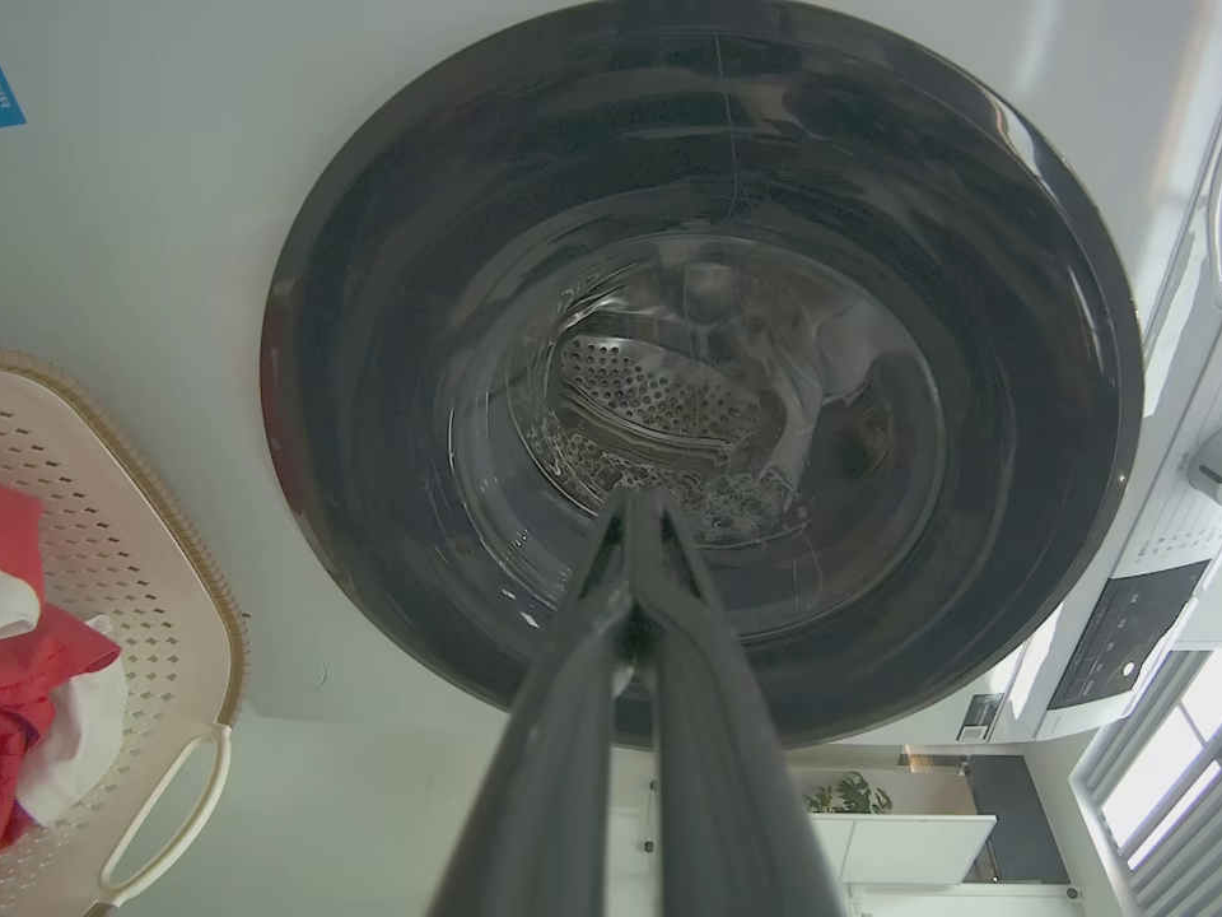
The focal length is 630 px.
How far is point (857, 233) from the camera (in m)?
0.284
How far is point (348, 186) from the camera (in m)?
0.288
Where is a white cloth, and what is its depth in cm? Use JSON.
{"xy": [71, 759], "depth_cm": 39.4}
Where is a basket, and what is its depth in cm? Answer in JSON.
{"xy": [37, 437], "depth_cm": 33.6}
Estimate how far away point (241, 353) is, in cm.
37.0
